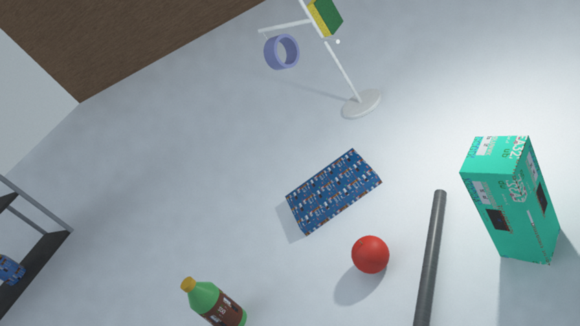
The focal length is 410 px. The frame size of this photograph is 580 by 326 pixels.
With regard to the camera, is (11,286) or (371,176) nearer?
(371,176)

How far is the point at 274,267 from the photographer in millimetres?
979

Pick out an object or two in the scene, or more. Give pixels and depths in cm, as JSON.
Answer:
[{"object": "box", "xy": [511, 197], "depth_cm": 56.0}, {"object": "bottle", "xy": [213, 303], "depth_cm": 84.5}, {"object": "sponge", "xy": [325, 16], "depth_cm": 115.8}]

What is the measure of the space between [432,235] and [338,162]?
0.372m

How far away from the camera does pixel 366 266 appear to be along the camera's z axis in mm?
768

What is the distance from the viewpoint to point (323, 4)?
3.785 feet

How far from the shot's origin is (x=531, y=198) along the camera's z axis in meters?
0.571

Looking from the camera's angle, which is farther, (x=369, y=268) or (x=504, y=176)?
(x=369, y=268)

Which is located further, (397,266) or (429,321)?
(397,266)

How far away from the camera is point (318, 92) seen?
1524 millimetres

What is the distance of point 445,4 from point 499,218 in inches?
43.14

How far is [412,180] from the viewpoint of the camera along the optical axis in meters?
0.926

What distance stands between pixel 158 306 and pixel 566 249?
0.968 metres

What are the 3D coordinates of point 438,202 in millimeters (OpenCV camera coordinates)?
(293, 78, 807)

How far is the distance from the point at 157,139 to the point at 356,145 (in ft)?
4.662

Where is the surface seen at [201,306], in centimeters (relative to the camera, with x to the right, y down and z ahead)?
(-18.0, 29.4, 83.6)

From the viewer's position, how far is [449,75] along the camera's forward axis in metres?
1.136

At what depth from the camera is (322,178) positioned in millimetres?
1071
